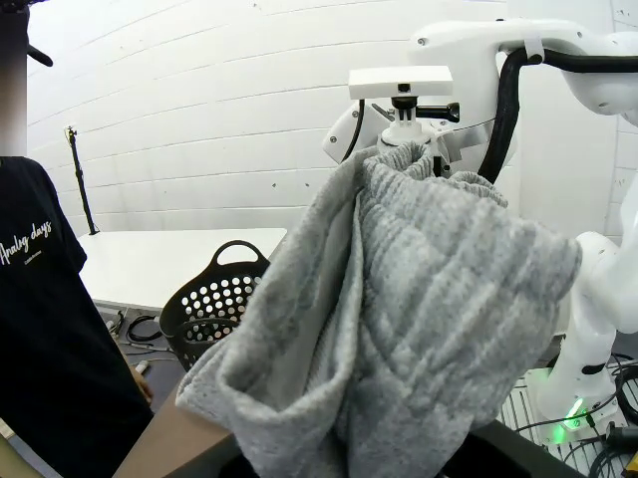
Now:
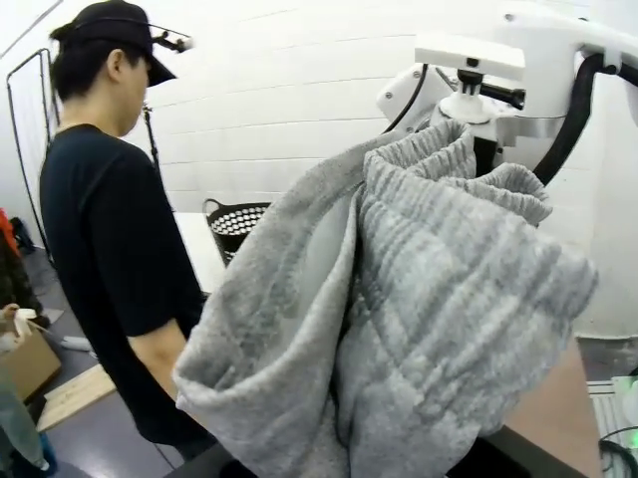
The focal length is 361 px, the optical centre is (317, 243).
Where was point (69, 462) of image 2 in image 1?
out of view
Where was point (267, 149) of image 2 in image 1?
[185, 168]
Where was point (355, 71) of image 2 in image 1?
[263, 86]
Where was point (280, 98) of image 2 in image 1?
[195, 116]
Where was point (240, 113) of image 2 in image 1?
[159, 133]
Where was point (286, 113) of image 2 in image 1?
[201, 131]
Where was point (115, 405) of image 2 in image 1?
hidden
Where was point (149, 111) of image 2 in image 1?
[73, 134]
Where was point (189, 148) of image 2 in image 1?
[115, 171]
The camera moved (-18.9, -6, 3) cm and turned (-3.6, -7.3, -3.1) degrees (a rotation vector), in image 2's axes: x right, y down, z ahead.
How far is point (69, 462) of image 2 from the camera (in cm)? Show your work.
Match in image 1: out of view, so can't triangulate
Depth by eye ≈ 127.1 cm
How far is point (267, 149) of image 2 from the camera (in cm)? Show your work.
Match in image 1: (185, 168)
Lens distortion: too large to triangulate
Depth by eye ≈ 184.4 cm
